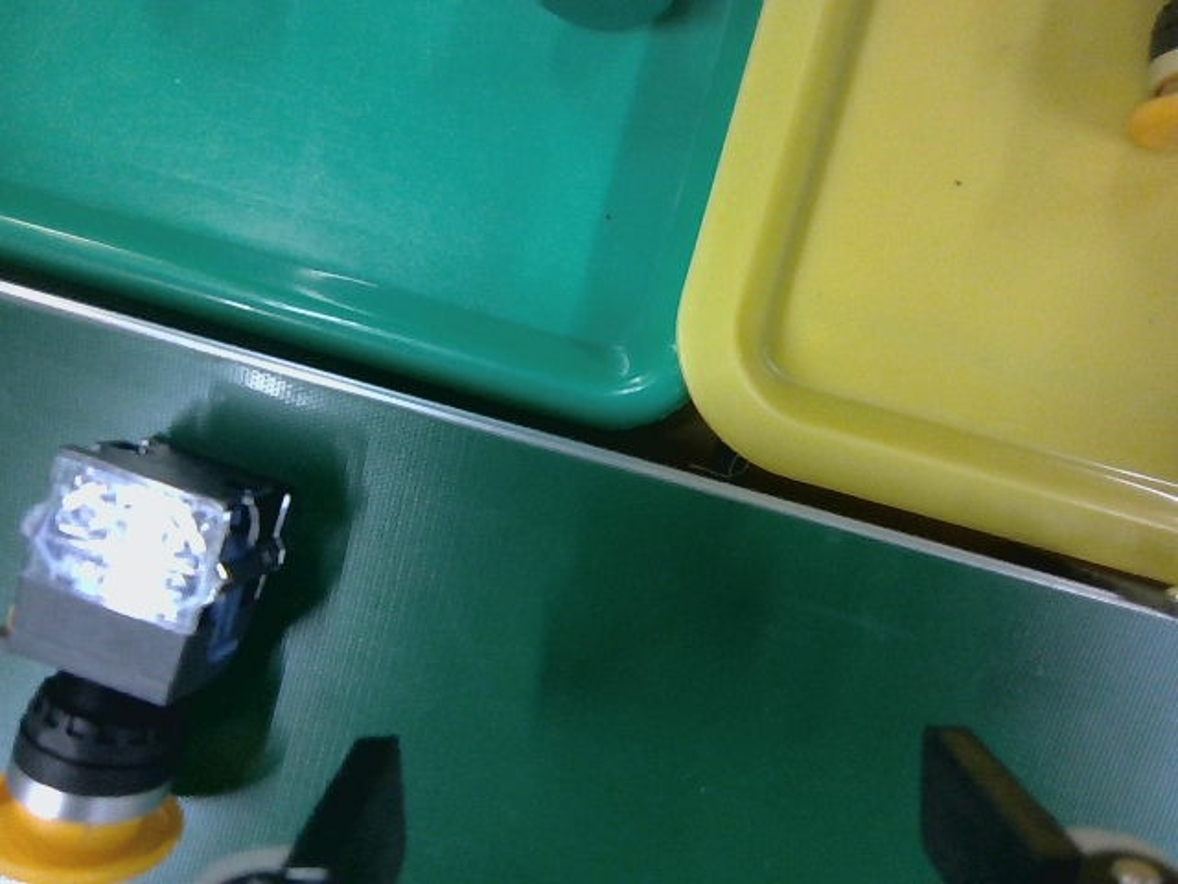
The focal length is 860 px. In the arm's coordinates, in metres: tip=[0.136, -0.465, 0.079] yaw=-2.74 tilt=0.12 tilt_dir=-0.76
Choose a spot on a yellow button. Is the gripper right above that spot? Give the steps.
Yellow button: at (89, 840)
Going straight down, the gripper lands at: (654, 724)
Error right in the image ~ -0.104 m
Error up in the image ~ -0.014 m
Image right, in the arm's axes = (cos(yaw), sin(yaw)) = (cos(-2.74), sin(-2.74)) = (-0.920, -0.391)
Image up, in the arm's axes = (-sin(yaw), cos(yaw)) = (0.391, -0.920)
Move = error right * image right + error up * image up = -0.104 * (-0.920, -0.391) + (-0.014) * (0.391, -0.920) = (0.090, 0.054) m
New position = tip + move = (0.136, -0.465) + (0.090, 0.054) = (0.226, -0.411) m
Length of the move = sqrt(0.090**2 + 0.054**2) = 0.105 m
Lined up (within 0.02 m)? 0.105 >= 0.02, so no
